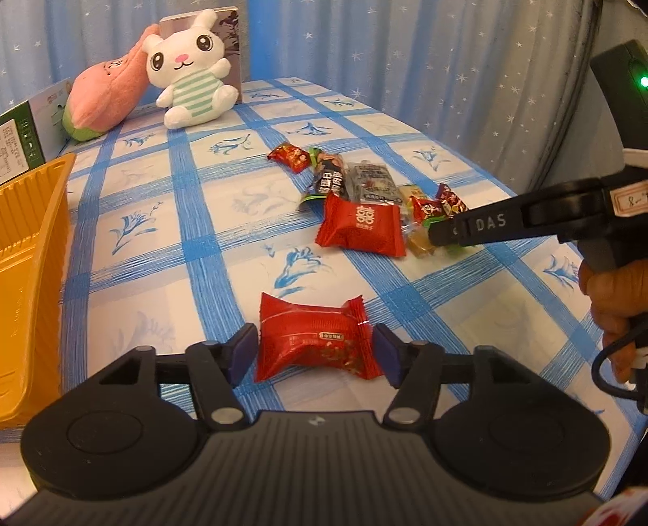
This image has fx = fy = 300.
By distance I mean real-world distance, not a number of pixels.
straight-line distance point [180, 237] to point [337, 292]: 13.7cm
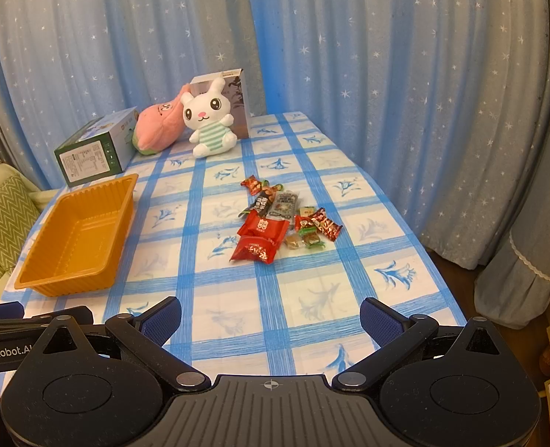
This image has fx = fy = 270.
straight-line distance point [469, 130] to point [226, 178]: 97.0cm
